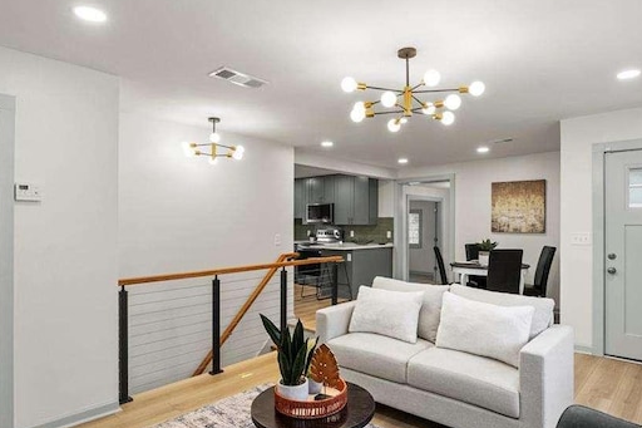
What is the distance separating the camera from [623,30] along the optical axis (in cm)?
229

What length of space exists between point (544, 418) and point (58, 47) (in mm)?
3613

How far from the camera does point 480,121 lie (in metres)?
4.34

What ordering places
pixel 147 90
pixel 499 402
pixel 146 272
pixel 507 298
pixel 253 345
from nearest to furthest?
pixel 499 402 < pixel 507 298 < pixel 147 90 < pixel 146 272 < pixel 253 345

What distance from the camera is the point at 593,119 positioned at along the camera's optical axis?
158 inches

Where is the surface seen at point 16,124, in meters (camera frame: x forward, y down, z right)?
(2.74, -0.56, -1.91)

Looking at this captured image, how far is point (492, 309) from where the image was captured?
2662 millimetres

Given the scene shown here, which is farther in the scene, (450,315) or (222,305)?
(222,305)

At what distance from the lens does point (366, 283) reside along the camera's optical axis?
7.50 metres

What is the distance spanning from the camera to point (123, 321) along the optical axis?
3.31m

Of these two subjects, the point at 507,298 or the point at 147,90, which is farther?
the point at 147,90

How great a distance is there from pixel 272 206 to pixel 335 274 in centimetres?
124

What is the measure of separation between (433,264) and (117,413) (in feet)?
25.8

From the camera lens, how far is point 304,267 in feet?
26.6

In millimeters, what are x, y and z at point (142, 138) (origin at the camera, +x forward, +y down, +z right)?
(4396, -770, -1835)

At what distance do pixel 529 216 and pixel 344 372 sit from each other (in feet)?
15.0

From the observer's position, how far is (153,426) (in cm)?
279

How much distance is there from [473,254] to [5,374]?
566cm

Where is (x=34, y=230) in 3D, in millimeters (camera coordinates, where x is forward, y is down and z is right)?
(2777, 110, -1847)

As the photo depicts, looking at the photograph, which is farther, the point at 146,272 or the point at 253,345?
the point at 253,345

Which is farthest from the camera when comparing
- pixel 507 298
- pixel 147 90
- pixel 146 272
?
pixel 146 272

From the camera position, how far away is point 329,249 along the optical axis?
7.40 meters

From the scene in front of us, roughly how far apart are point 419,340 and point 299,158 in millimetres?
3773
